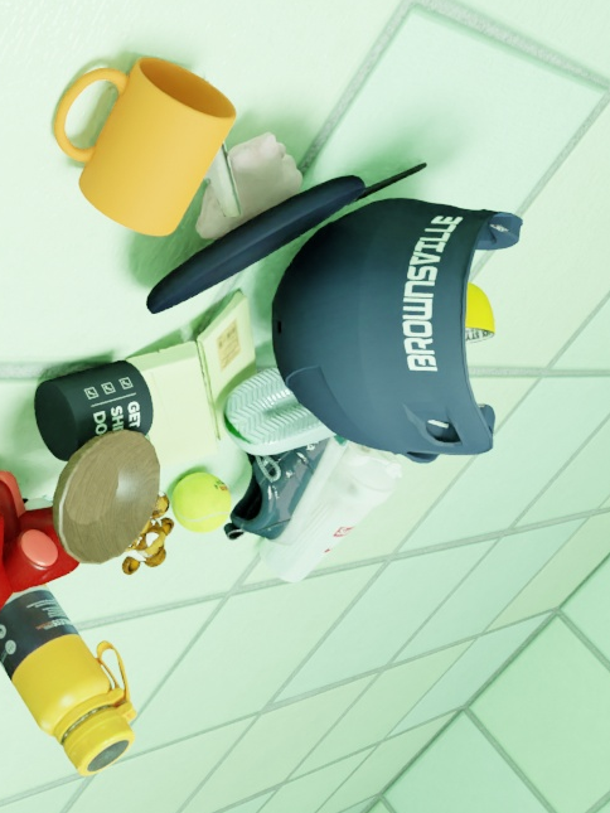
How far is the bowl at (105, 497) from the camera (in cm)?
96.1
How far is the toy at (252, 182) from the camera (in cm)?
91.2
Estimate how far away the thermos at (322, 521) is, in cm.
144.2
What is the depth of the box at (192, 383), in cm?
111.2
